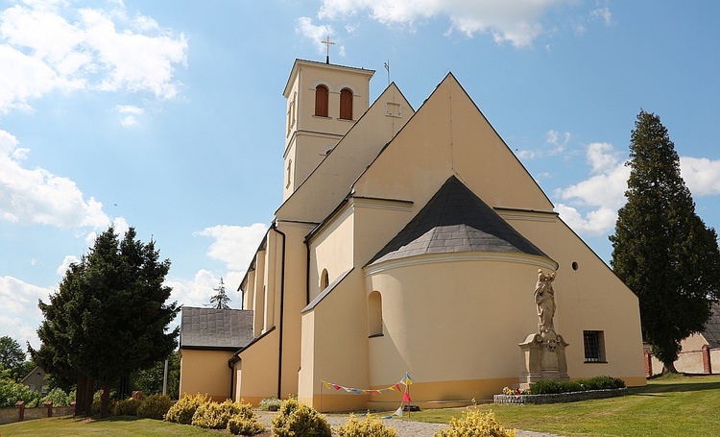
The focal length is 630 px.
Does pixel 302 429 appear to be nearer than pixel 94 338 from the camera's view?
Yes

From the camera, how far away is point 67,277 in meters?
30.3

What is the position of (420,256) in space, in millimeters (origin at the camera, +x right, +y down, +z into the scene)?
(2082, 1312, 21531)

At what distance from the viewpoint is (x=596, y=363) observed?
2514cm

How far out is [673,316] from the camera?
1378 inches

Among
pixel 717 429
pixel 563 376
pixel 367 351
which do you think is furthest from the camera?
pixel 367 351

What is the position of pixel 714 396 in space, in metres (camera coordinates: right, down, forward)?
(8.60, 4.31, 15.28)

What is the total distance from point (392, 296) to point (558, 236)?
911 centimetres

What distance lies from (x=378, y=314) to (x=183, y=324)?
14535mm

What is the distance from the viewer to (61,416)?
113 ft

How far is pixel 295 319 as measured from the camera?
29766mm

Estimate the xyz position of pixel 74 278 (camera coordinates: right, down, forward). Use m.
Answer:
(-12.57, 2.62, 27.75)

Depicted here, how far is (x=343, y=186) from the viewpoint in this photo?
32219mm

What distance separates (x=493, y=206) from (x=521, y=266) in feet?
18.0

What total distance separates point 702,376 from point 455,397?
21.9 metres

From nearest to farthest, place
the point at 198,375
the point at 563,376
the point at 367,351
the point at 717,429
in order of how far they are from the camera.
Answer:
the point at 717,429, the point at 563,376, the point at 367,351, the point at 198,375

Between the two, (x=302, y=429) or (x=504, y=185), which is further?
(x=504, y=185)

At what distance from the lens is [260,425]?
610 inches

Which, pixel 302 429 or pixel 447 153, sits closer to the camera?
pixel 302 429

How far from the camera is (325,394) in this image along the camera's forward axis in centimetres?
2239

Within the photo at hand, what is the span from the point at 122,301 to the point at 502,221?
51.5ft

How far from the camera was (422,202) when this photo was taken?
25.7 metres

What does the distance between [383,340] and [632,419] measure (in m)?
10.2
